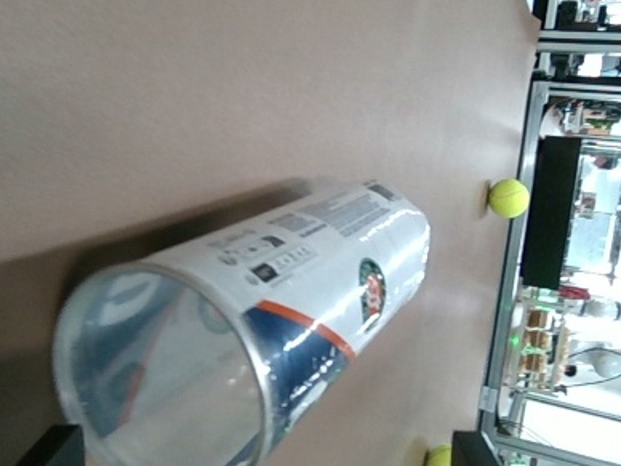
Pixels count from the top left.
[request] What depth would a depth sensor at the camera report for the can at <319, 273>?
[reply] 22.2cm
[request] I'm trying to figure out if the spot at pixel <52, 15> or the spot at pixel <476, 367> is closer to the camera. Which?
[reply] the spot at pixel <52, 15>
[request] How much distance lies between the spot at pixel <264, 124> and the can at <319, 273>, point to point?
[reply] 10.6cm
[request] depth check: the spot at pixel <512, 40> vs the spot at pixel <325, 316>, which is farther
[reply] the spot at pixel <512, 40>
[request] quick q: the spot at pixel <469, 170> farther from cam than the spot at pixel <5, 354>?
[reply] yes
